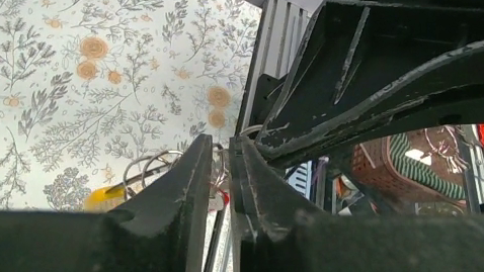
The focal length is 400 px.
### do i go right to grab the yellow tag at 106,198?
No

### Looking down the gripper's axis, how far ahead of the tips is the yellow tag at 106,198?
4.7 in

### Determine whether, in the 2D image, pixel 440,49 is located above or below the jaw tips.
Above

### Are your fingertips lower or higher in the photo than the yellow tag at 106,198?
Higher

